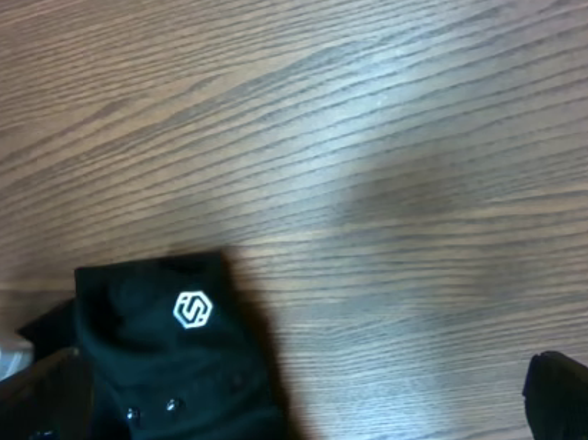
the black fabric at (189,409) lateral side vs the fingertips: left
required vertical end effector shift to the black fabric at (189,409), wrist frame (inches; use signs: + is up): -7.2
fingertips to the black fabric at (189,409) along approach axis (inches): 6.0
